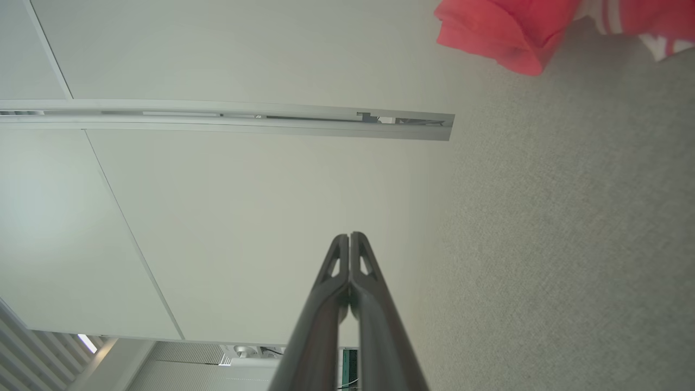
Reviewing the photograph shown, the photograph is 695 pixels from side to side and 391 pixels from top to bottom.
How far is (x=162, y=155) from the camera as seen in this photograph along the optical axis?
756 mm

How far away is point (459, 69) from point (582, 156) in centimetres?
57.5

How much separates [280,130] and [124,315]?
1.08 meters

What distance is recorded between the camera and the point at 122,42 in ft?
2.01

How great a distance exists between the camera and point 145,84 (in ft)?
2.19

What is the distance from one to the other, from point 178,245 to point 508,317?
1004 mm

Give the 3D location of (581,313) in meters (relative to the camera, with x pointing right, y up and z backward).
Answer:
(0.138, -0.058, -0.152)

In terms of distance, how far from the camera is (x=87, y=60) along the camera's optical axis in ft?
2.09

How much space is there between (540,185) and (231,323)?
122.4cm

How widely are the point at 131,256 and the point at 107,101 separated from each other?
1.741ft

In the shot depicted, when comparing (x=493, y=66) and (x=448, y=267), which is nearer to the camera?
(x=493, y=66)

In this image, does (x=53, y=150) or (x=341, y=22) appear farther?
(x=53, y=150)

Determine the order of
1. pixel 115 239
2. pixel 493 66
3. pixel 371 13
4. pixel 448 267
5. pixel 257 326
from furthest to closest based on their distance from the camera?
1. pixel 257 326
2. pixel 115 239
3. pixel 371 13
4. pixel 448 267
5. pixel 493 66

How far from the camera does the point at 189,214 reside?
2.803ft

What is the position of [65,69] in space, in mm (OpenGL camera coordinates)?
(-725, 377, -649)

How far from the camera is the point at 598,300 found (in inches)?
5.62

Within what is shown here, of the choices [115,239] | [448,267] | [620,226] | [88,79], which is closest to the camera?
[620,226]

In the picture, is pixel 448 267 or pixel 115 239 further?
pixel 115 239

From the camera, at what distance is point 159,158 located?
76.1 cm

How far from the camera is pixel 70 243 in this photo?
0.92m

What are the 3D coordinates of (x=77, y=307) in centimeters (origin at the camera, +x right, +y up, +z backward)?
(-114.8, -39.3, -109.1)

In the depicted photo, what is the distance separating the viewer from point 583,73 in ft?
0.51

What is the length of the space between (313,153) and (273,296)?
59.9 cm
